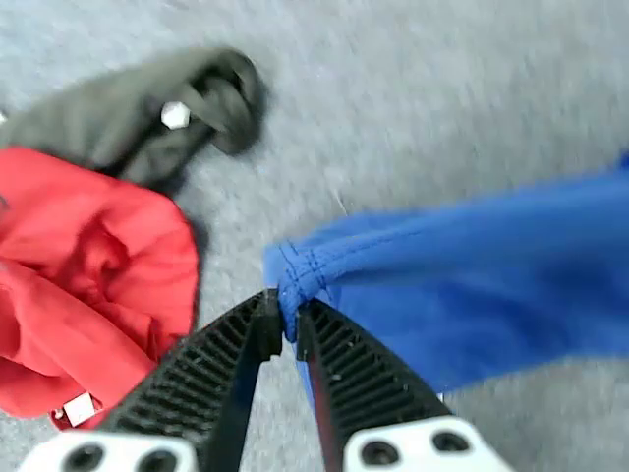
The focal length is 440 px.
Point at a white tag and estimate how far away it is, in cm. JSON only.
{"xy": [80, 408], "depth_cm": 29.9}
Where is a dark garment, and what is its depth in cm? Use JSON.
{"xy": [101, 125], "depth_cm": 31.8}
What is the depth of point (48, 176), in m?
0.310
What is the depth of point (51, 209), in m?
0.308
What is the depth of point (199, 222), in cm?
31.8
